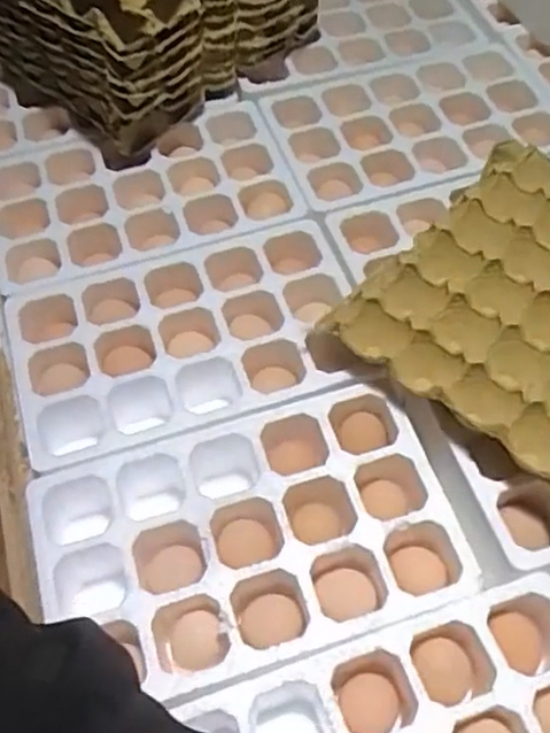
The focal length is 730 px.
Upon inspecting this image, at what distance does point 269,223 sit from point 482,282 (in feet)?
0.692

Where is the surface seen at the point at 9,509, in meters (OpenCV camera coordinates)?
(-0.223, 0.120, 0.608)

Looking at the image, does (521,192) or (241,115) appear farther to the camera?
(241,115)

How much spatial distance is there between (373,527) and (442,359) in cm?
14.4

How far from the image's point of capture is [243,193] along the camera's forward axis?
715 mm

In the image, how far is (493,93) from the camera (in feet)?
2.666

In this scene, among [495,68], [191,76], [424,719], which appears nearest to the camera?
[424,719]

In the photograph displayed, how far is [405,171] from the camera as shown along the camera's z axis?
744 millimetres

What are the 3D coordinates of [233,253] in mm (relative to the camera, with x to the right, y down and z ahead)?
(-39, -106, 684)

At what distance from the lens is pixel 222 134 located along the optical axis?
2.569ft

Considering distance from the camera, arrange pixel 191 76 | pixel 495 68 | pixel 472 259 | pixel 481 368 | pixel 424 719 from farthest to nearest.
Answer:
pixel 495 68
pixel 191 76
pixel 472 259
pixel 481 368
pixel 424 719

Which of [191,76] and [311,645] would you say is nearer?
[311,645]

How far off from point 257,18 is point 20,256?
358 millimetres

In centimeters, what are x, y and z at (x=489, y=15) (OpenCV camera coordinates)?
(26.2, -42.9, 89.8)

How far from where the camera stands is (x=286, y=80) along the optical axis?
32.28 inches

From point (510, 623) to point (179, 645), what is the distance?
0.238 metres

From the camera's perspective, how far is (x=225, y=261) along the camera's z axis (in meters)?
0.679

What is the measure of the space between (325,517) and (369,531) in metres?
0.049

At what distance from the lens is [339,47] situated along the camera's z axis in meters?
0.855

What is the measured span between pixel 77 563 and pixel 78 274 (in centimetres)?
27.2

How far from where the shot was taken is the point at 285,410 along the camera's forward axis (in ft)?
1.887

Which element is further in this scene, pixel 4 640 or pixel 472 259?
pixel 472 259

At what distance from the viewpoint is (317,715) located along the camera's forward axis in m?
0.504
